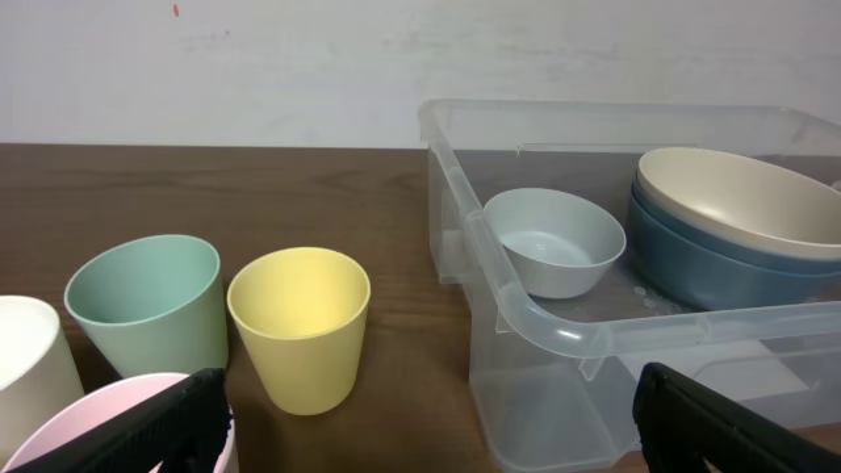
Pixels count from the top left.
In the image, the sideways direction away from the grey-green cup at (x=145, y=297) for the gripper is right.
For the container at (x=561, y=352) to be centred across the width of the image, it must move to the left.
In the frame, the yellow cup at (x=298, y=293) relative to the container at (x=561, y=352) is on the left.
